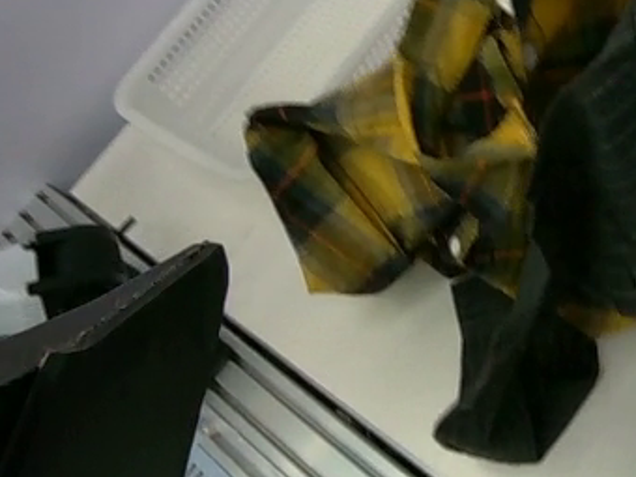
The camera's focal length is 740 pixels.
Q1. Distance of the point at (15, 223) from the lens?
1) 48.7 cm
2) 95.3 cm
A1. 2) 95.3 cm

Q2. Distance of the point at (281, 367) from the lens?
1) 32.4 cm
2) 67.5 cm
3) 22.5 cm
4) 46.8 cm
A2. 2) 67.5 cm

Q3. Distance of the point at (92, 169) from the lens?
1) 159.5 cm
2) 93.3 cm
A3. 2) 93.3 cm

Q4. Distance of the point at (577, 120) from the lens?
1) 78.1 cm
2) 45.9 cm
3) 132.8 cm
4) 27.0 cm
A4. 4) 27.0 cm

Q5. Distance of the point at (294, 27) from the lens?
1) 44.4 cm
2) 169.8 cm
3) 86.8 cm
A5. 3) 86.8 cm

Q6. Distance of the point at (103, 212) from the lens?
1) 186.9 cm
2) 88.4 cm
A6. 2) 88.4 cm

